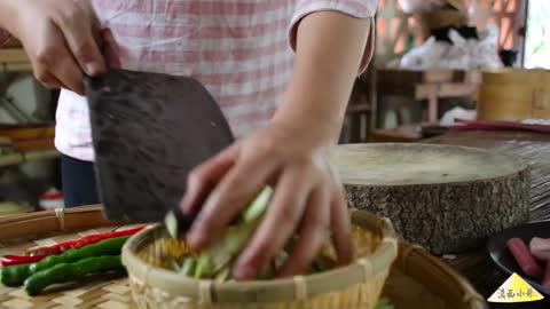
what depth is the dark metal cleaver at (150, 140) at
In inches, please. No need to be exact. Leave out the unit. 29
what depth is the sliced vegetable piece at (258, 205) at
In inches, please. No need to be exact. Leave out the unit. 26
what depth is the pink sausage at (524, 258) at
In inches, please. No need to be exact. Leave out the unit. 35
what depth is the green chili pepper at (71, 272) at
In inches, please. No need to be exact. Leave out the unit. 32
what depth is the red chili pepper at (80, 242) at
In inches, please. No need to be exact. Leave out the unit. 35
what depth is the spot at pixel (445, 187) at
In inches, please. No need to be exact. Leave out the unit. 38
